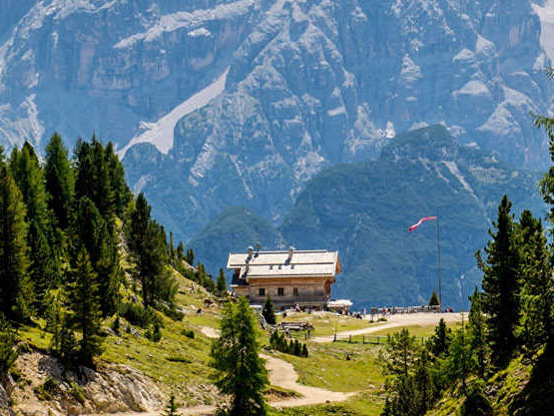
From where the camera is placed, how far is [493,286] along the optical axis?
71904 millimetres

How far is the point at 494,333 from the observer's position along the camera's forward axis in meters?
72.5

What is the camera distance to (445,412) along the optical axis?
6777cm

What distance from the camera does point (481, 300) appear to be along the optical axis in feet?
249

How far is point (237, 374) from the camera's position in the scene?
81.3 m

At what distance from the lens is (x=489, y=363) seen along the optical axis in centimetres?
7066

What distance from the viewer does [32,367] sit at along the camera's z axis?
264 feet

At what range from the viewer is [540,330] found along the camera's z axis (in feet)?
186
